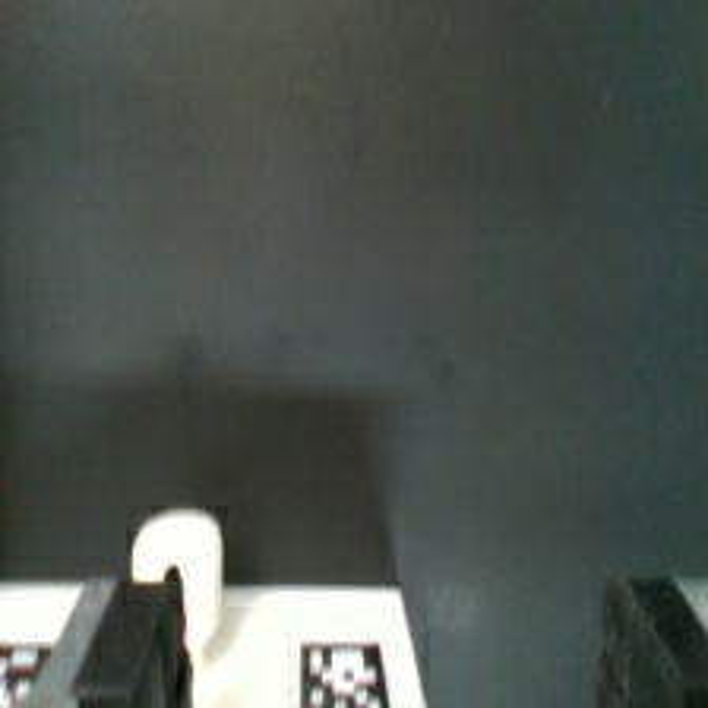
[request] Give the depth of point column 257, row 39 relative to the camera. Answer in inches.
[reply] 4.8 inches.
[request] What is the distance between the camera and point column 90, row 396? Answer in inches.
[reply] 5.0 inches.
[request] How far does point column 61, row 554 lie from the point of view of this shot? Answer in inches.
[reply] 5.2 inches.
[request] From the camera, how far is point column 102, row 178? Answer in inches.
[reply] 4.8 inches.
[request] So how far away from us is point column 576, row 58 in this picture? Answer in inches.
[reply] 5.1 inches.
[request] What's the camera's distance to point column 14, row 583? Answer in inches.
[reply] 5.2 inches.
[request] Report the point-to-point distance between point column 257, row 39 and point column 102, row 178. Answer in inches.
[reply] 1.7 inches.
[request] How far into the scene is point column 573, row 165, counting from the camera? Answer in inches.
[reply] 5.2 inches.
